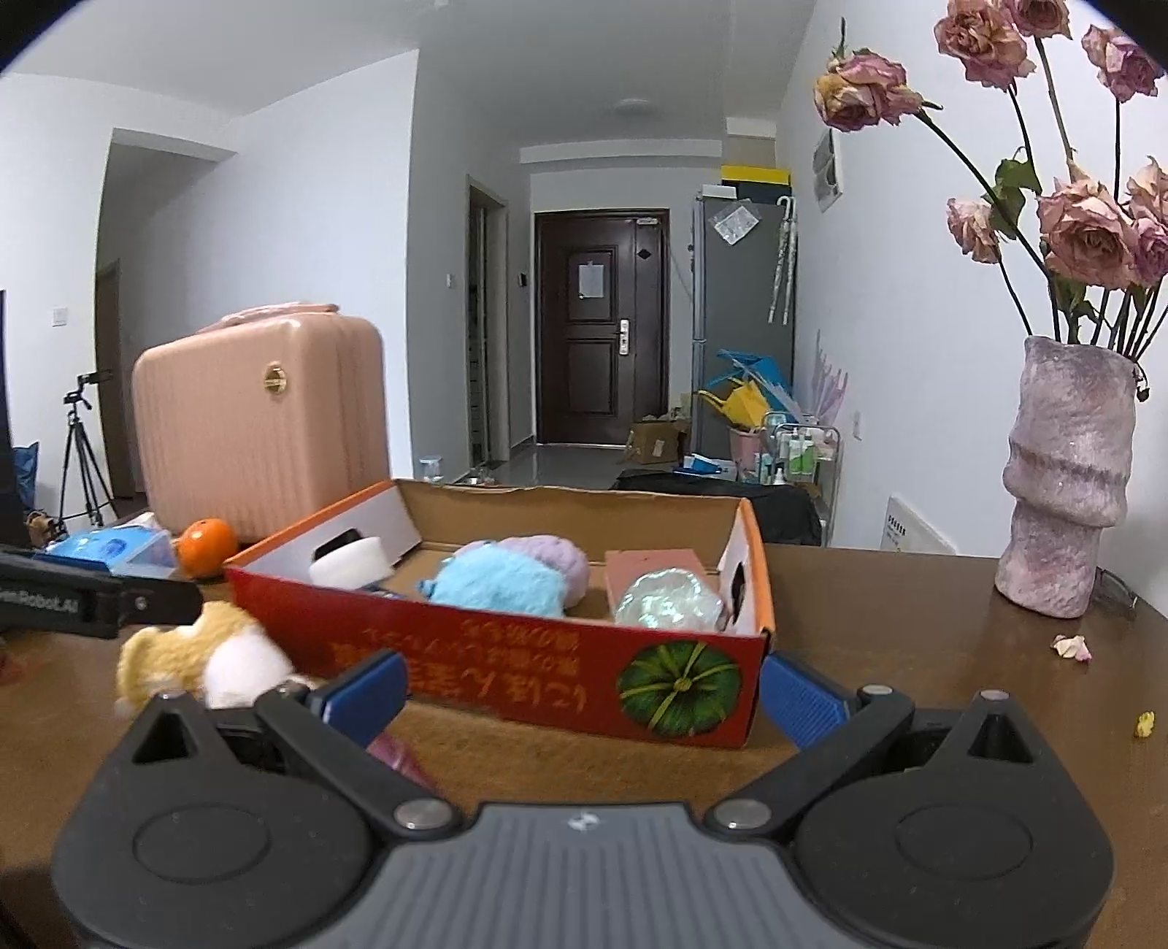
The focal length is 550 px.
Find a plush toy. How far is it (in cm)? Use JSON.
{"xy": [496, 578], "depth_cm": 33.0}
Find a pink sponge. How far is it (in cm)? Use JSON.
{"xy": [553, 552], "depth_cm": 37.8}
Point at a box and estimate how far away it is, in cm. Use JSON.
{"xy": [582, 674], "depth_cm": 25.6}
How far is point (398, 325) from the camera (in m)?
2.554
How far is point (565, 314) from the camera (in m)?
4.524
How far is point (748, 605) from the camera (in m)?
0.293
